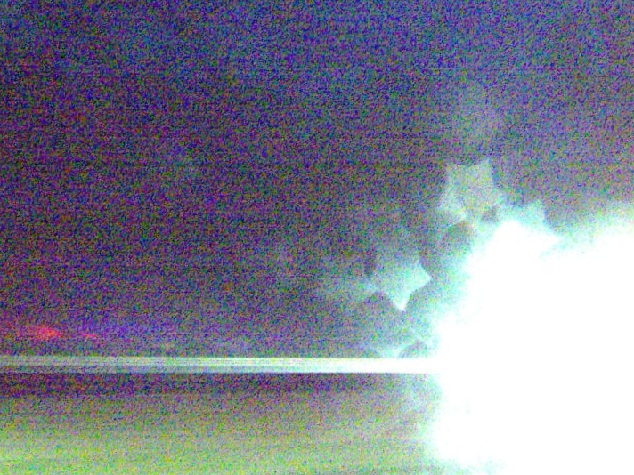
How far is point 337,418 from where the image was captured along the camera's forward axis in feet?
34.7

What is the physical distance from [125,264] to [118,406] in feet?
94.0

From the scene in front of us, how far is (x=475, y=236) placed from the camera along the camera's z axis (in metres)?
49.4

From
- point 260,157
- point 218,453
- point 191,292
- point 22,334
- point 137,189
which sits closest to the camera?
point 218,453

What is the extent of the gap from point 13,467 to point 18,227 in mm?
35648

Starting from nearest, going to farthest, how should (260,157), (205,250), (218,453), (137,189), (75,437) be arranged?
(75,437)
(218,453)
(137,189)
(260,157)
(205,250)

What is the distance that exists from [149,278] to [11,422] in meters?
34.9

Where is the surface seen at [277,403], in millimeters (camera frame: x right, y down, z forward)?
(-466, 1871, 10169)

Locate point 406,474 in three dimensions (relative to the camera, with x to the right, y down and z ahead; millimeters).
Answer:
(991, 2534, 9533)

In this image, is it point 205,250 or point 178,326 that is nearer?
point 178,326

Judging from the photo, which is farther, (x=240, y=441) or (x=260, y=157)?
(x=260, y=157)

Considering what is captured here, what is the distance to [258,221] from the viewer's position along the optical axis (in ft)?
146

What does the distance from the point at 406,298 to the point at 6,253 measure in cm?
2259

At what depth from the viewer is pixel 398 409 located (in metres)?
11.0

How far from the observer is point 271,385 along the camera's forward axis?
10261 millimetres

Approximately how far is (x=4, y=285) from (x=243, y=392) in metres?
30.6

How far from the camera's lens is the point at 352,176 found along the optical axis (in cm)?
4804

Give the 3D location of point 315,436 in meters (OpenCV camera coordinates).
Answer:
(-0.02, 2.29, 10.34)

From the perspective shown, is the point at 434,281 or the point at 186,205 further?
the point at 434,281

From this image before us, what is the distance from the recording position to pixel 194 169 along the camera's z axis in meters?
46.0

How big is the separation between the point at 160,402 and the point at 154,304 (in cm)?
2834

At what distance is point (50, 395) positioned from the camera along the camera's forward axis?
29.5 ft

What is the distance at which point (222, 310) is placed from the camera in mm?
43417
